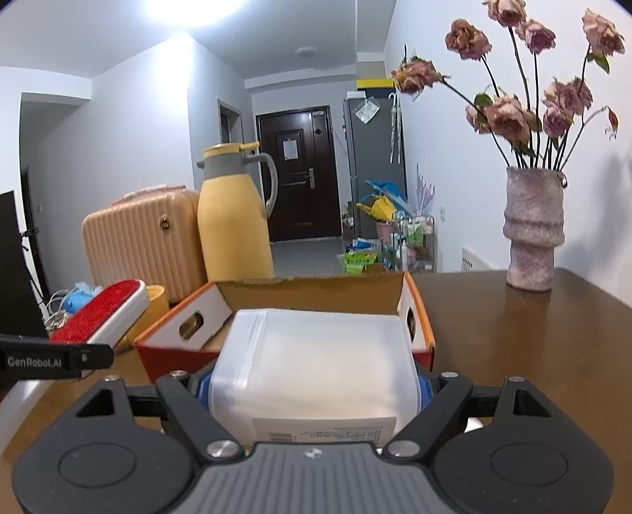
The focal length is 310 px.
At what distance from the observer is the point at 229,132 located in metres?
3.932

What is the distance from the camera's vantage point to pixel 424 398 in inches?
3.81

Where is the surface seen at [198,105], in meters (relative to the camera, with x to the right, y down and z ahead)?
(-1.187, -1.572, 2.731)

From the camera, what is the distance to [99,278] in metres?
0.589

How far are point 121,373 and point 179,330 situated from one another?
0.116m

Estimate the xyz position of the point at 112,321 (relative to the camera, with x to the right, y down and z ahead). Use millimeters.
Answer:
(-159, 46, 198)

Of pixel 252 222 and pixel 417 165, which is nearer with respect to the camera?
pixel 252 222

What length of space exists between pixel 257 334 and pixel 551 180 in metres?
0.573

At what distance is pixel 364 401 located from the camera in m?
0.095

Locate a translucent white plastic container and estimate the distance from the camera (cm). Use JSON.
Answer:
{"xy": [318, 368], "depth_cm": 10.6}

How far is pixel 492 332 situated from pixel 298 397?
39.4 centimetres

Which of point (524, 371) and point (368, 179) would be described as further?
point (368, 179)

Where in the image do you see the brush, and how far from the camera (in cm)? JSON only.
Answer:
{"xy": [103, 314], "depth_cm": 19.8}

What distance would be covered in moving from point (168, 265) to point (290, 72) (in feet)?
14.680

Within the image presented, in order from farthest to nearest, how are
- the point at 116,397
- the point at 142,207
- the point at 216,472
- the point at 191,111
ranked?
the point at 191,111 → the point at 142,207 → the point at 116,397 → the point at 216,472

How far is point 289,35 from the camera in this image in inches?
112.63

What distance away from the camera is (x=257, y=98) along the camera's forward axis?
4366 millimetres

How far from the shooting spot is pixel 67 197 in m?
2.799

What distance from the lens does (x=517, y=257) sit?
0.519 m
